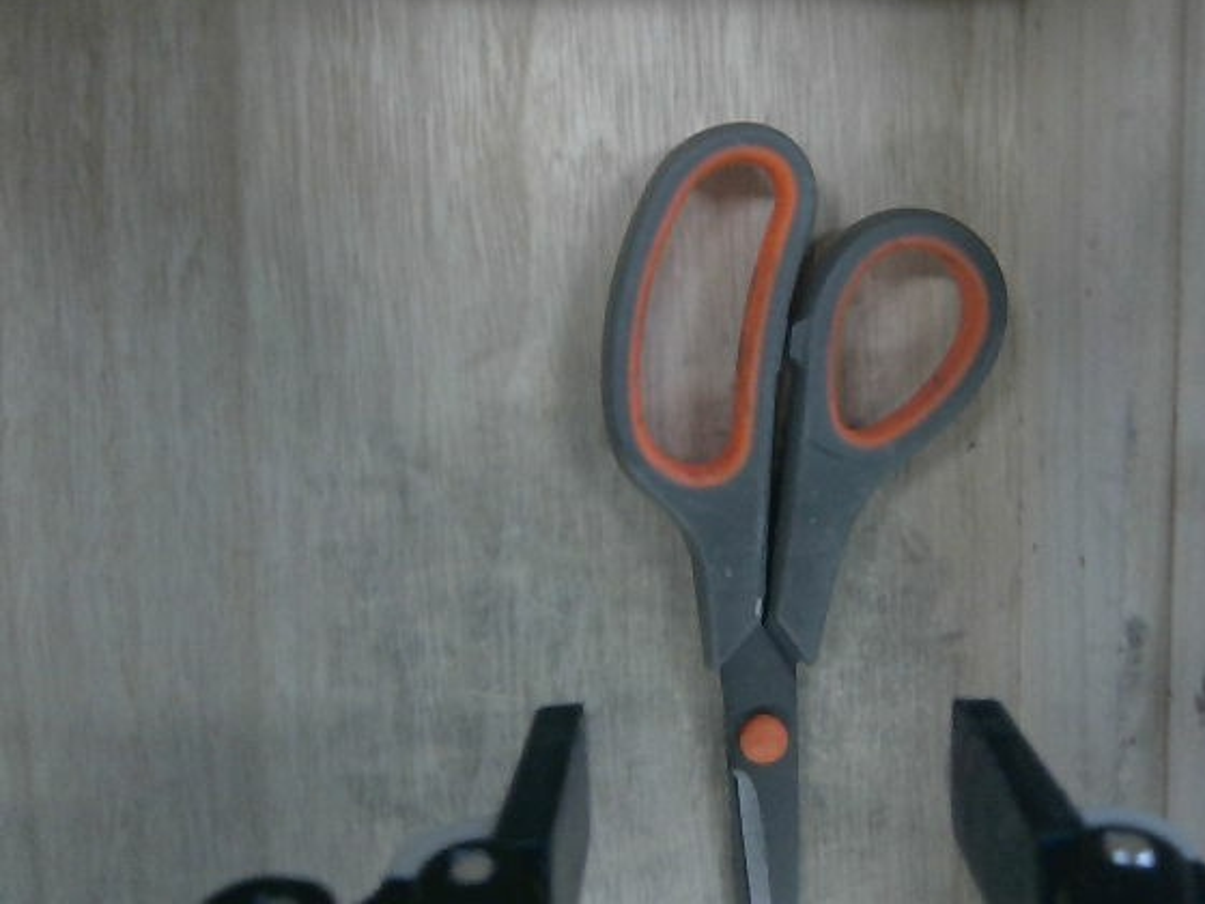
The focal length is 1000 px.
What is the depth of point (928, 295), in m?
0.205
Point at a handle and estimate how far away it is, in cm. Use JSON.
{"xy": [715, 496], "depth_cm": 19.3}
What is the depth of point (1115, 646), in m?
0.192
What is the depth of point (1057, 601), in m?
0.207
